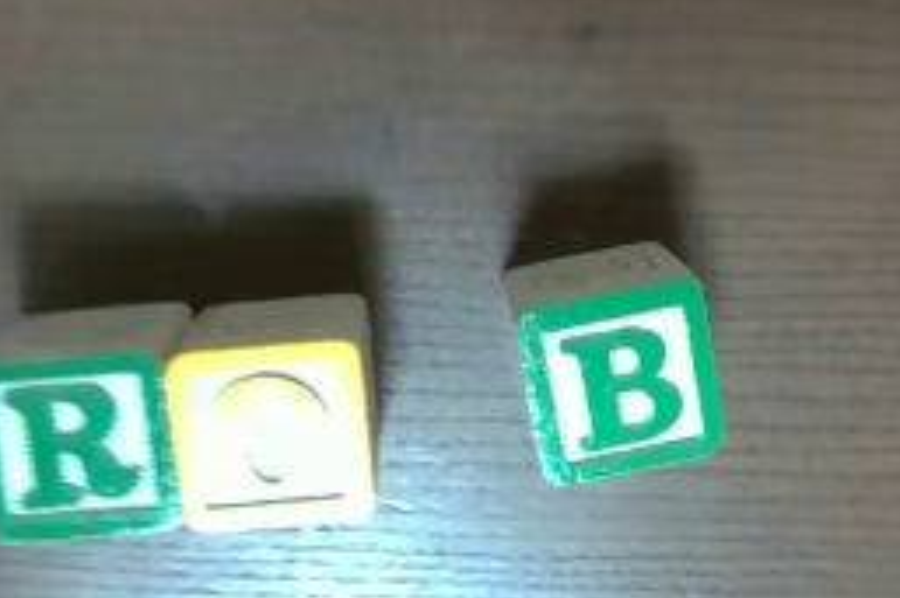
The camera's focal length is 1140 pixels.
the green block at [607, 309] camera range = 7 inches
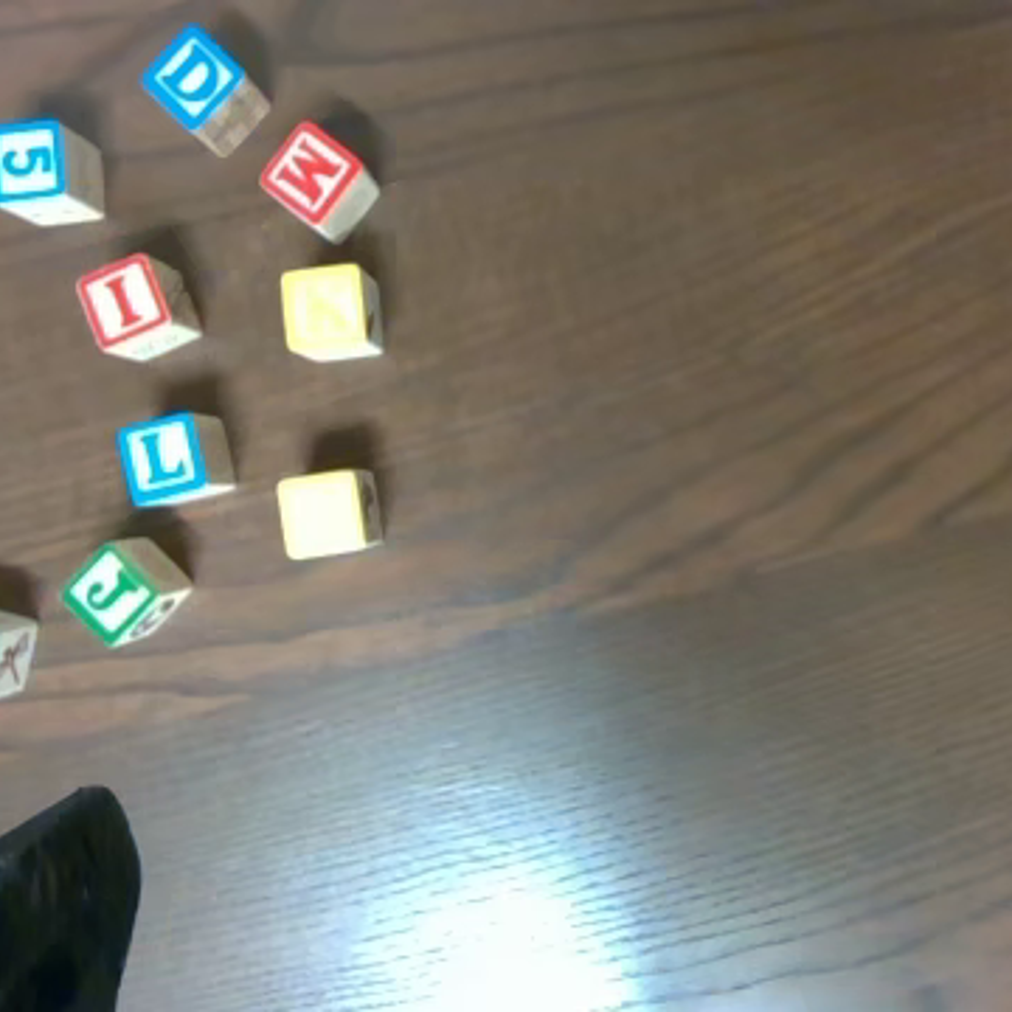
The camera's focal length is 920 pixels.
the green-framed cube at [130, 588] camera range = 14 inches
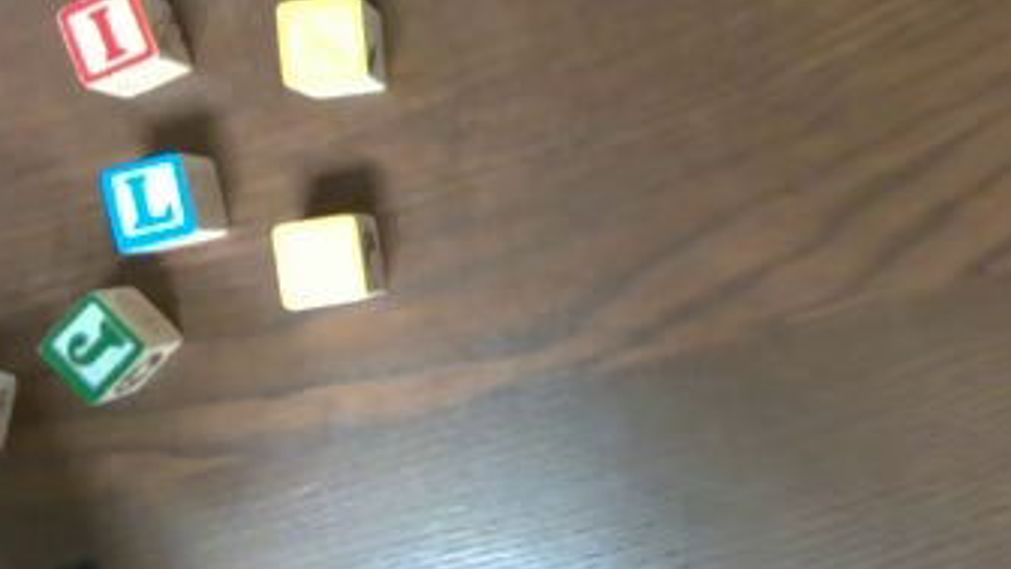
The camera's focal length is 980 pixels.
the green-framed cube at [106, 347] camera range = 14 inches
